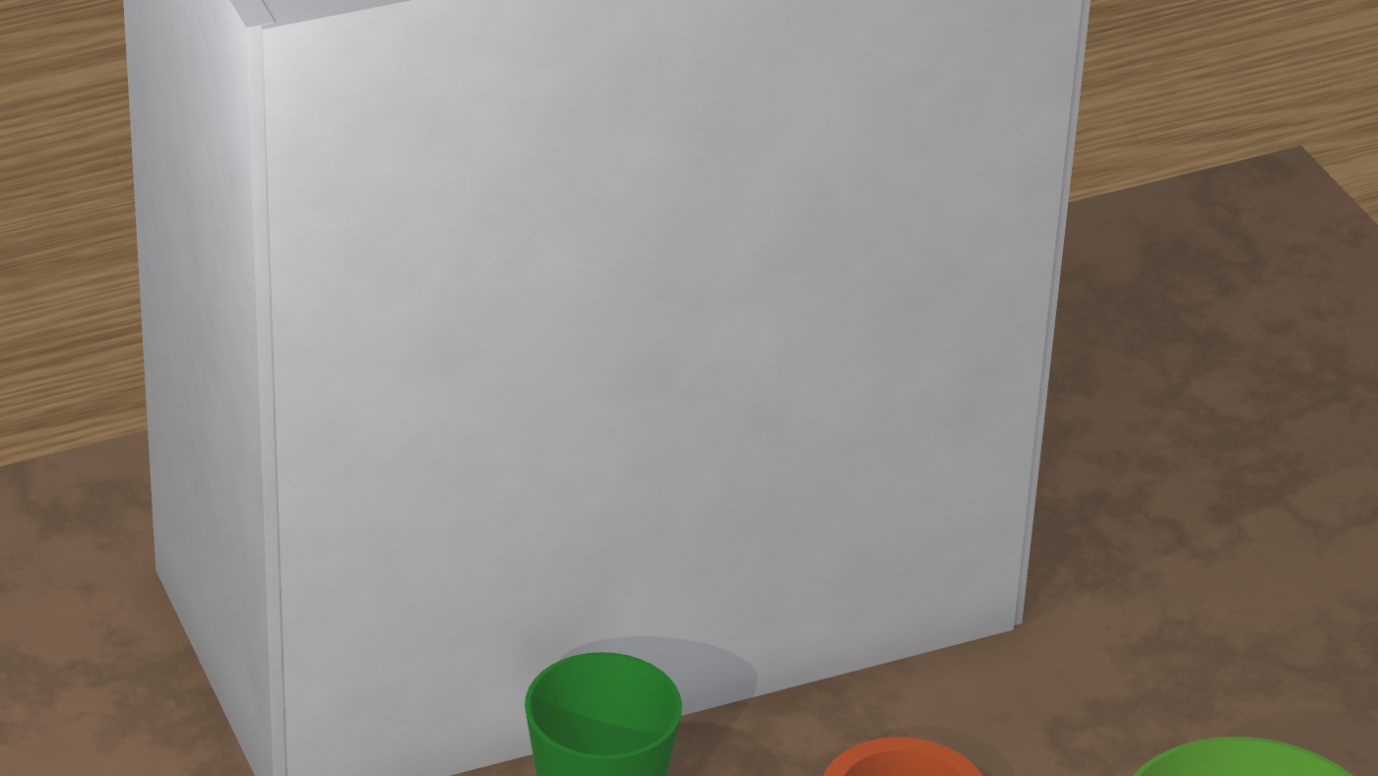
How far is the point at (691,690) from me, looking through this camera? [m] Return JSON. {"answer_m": 2.53}
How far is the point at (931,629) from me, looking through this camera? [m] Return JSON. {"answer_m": 2.58}
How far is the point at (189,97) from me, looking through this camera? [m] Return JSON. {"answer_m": 2.27}
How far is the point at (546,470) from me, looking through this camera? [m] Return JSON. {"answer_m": 2.37}
